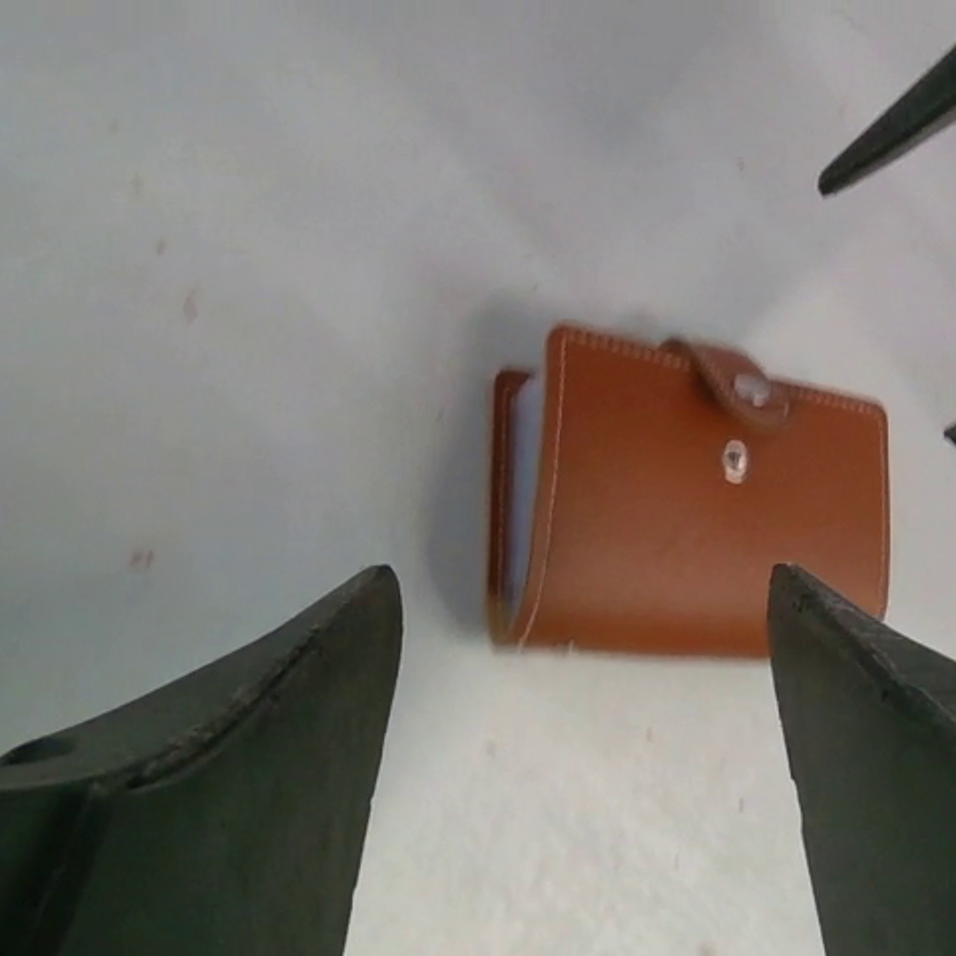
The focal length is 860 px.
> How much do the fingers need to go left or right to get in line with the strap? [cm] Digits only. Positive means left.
-4.3
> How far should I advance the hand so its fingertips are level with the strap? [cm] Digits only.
7.1
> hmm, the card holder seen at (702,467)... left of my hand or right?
right
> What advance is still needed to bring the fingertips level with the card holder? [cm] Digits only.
5.6
